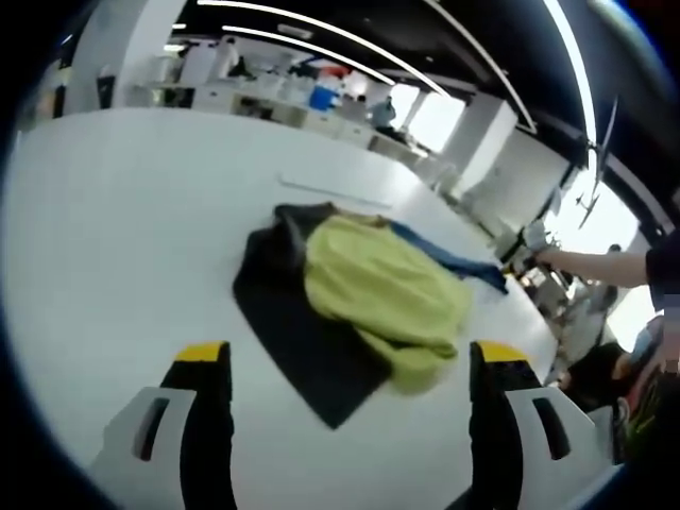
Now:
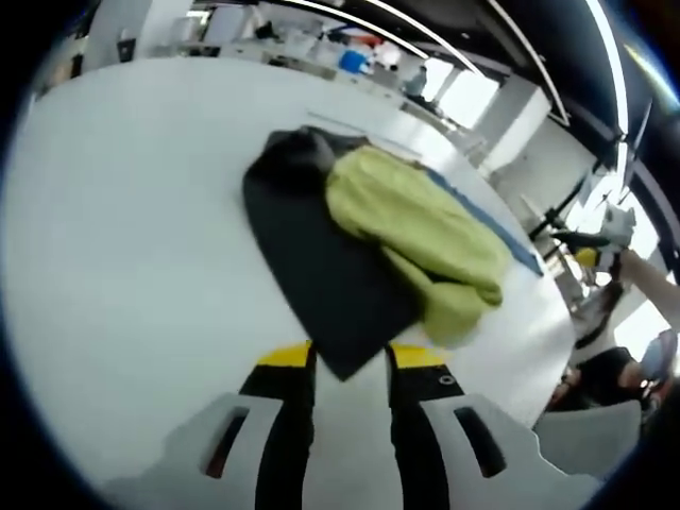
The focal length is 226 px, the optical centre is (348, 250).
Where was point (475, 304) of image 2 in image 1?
[431, 361]
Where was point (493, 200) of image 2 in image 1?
[462, 233]
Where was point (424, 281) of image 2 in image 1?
[388, 350]
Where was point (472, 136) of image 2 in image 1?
[442, 161]
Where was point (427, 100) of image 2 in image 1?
[396, 129]
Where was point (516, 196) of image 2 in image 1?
[491, 213]
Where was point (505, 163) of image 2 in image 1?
[477, 182]
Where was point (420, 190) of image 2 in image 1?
[386, 254]
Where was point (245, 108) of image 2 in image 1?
[223, 185]
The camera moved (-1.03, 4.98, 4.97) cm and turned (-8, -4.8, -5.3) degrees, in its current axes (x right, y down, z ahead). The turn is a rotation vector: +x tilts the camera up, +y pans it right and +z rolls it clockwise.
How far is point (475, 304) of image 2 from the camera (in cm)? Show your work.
Match in image 1: (431, 361)
Lens distortion: too large to triangulate
Estimated depth: about 15.6 cm
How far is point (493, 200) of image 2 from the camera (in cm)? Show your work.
Match in image 1: (462, 233)
Lens distortion: too large to triangulate
Estimated depth: about 59.8 cm
